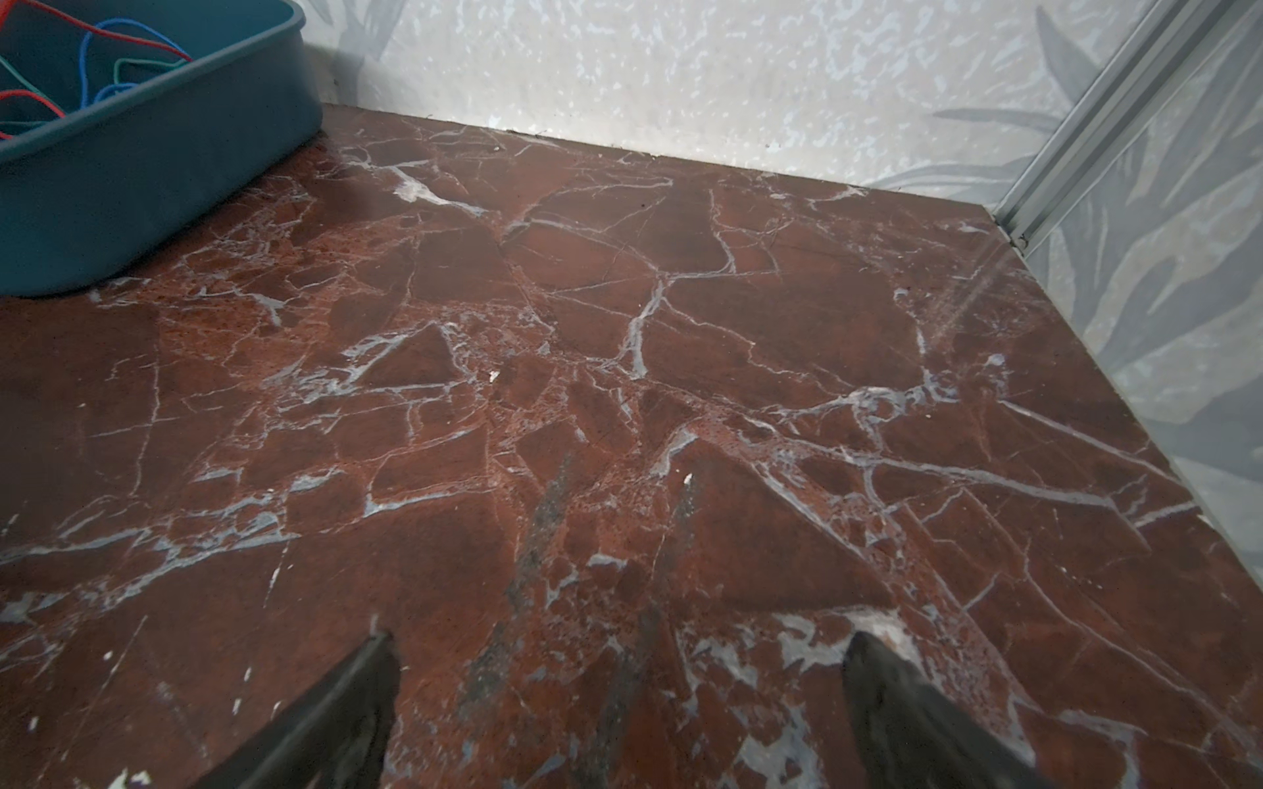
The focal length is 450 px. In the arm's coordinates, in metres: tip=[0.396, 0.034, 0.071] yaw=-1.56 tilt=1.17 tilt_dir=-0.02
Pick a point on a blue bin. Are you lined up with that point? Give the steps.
Blue bin: pixel (116, 173)
Where the gripper would land if lowered straight down: (593, 701)
Error right in the picture ~ -0.231 m
Error up in the picture ~ 0.188 m
Picture right, in the arm's axes = (cos(yaw), sin(yaw)) = (cos(-1.56), sin(-1.56)) = (0.011, -1.000)
Picture up, in the arm's axes = (-sin(yaw), cos(yaw)) = (1.000, 0.011)
Move = error right * picture right + error up * picture up = -0.231 * (0.011, -1.000) + 0.188 * (1.000, 0.011) = (0.185, 0.233) m
Goal = tip + move = (0.396, 0.034) + (0.185, 0.233) = (0.581, 0.267) m
Distance to move = sqrt(0.185**2 + 0.233**2) = 0.298 m
Lined up (within 0.02 m)? 0.298 >= 0.02, so no
